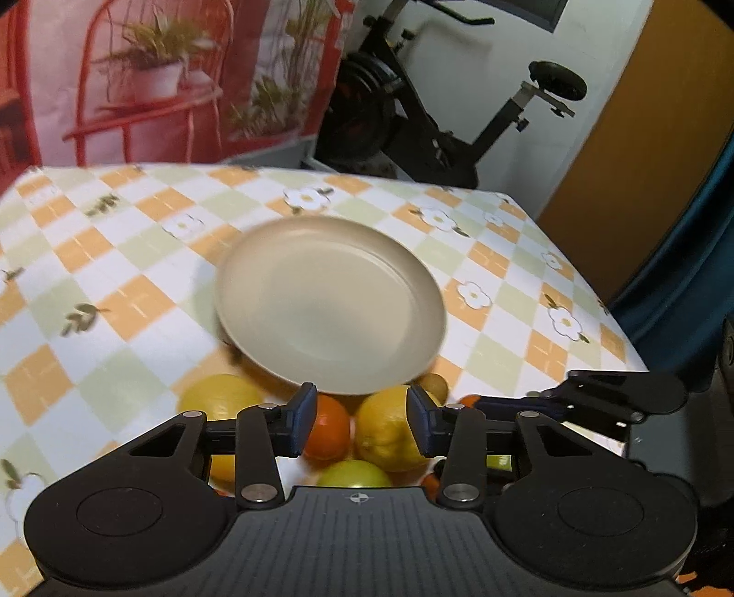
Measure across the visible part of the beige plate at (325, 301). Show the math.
Real size ≈ 19.1 cm
Edges: (217, 271), (442, 338)
Apparent size = sqrt((442 - 217)^2 + (338 - 271)^2) = 235 px
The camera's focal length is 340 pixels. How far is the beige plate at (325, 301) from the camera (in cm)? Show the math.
Distance from the camera = focal length * real size / apparent size = 340 * 19.1 / 235 = 27.6 cm
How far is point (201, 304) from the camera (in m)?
0.265
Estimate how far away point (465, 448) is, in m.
0.078
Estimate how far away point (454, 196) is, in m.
0.534
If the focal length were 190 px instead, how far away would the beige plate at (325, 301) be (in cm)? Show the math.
Distance from the camera = focal length * real size / apparent size = 190 * 19.1 / 235 = 15.4 cm
